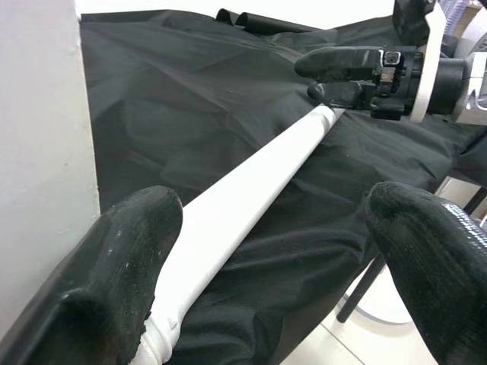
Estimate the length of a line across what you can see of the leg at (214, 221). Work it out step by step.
Real size ≈ 3.4 cm
Endpoints: (188, 203), (242, 241)
Apparent size = √((242 − 188)² + (241 − 203)²) = 66 px
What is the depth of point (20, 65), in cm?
5.9
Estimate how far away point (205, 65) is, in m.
0.430
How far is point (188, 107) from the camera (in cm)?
31.2
